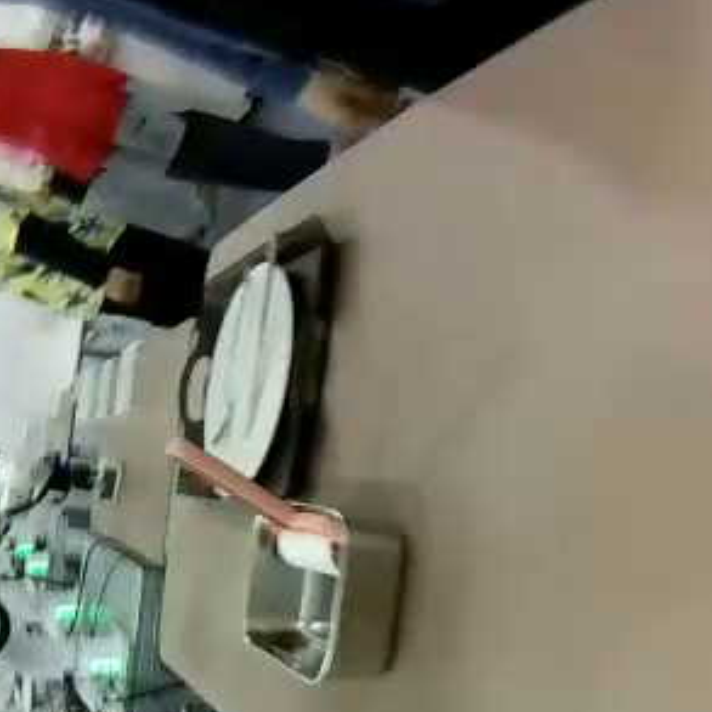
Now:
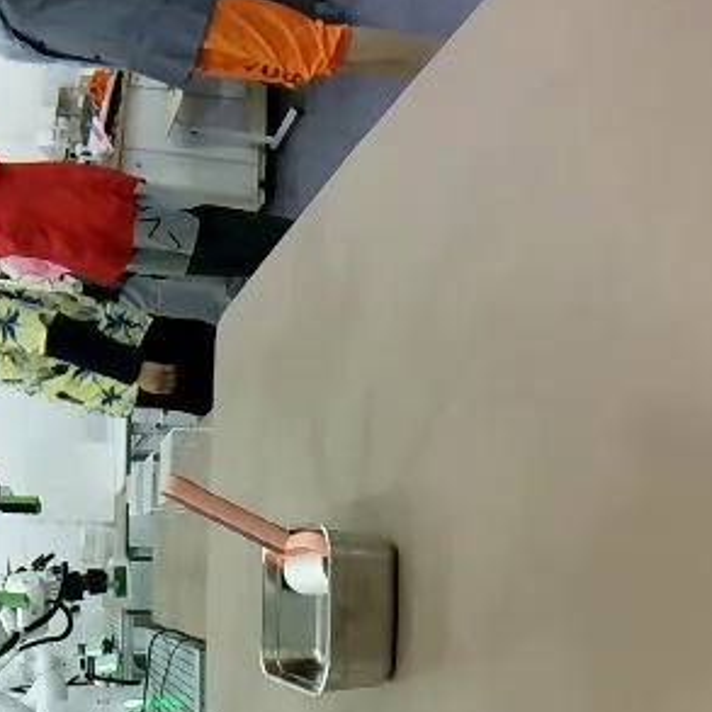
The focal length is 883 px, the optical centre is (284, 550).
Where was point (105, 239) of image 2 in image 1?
[87, 134]
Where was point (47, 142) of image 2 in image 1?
[36, 25]
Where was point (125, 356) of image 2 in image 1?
[93, 259]
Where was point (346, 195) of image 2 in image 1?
[387, 157]
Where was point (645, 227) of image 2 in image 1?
out of view
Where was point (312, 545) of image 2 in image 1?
[320, 528]
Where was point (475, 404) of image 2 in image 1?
[520, 420]
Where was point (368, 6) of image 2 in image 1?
out of view
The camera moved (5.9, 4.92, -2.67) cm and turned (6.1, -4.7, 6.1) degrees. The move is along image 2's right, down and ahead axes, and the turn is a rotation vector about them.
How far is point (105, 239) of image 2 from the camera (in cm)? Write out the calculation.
Match in image 1: (87, 134)
Lens distortion: too large to triangulate
Depth by eye ≈ 296.2 cm
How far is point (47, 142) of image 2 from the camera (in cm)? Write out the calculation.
Match in image 1: (36, 25)
Lens distortion: too large to triangulate
Depth by eye ≈ 447.9 cm
